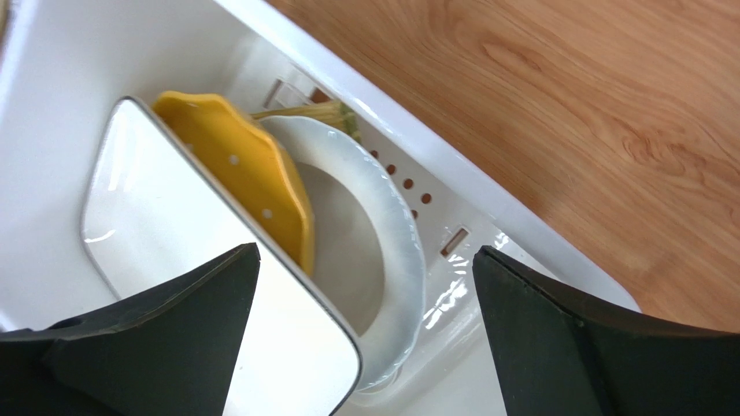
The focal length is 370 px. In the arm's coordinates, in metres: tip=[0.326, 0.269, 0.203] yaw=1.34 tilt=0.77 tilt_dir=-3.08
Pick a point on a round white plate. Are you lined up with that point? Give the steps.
Round white plate: at (391, 251)
Going straight down, the gripper lands at: (401, 216)
Gap right in the image ≈ -0.009 m
Gap up in the image ≈ -0.025 m
Image right, in the arm's axes = (cos(yaw), sin(yaw)) = (cos(1.34), sin(1.34)) = (0.229, 0.973)
Image up, in the arm's axes = (-sin(yaw), cos(yaw)) = (-0.973, 0.229)
Move = gap right × image right + gap up × image up = -0.009 × (0.229, 0.973) + (-0.025) × (-0.973, 0.229) = (0.022, -0.014) m
New position = tip + move = (0.326, 0.269) + (0.022, -0.014) = (0.348, 0.255) m
Distance to move = √(0.022² + (-0.014)²) = 0.026 m
Lined up (within 0.02 m)? 0.026 ≥ 0.02, so no
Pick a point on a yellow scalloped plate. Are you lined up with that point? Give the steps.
Yellow scalloped plate: at (252, 173)
Going straight down, the gripper lands at: (401, 216)
Gap right in the image ≈ -0.107 m
Gap up in the image ≈ 0.024 m
Image right, in the arm's axes = (cos(yaw), sin(yaw)) = (cos(1.34), sin(1.34)) = (0.229, 0.973)
Image up, in the arm's axes = (-sin(yaw), cos(yaw)) = (-0.973, 0.229)
Move = gap right × image right + gap up × image up = -0.107 × (0.229, 0.973) + 0.024 × (-0.973, 0.229) = (-0.048, -0.099) m
New position = tip + move = (0.326, 0.269) + (-0.048, -0.099) = (0.278, 0.170) m
Distance to move = √((-0.048)² + (-0.099)²) = 0.110 m
Lined up (within 0.02 m)? 0.110 ≥ 0.02, so no
